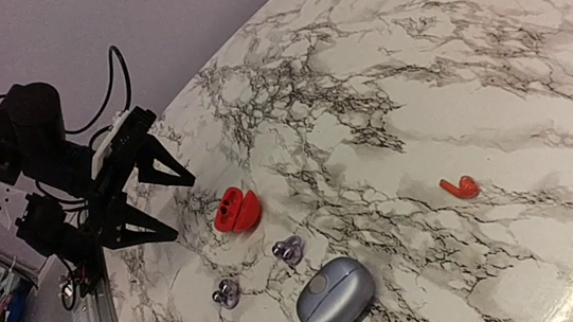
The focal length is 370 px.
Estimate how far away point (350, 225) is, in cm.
30.9
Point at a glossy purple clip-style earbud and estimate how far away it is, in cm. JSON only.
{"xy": [288, 250], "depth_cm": 32.3}
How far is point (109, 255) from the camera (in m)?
0.51
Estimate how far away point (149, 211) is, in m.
0.51
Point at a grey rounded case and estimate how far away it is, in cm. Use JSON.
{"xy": [333, 300], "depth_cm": 24.7}
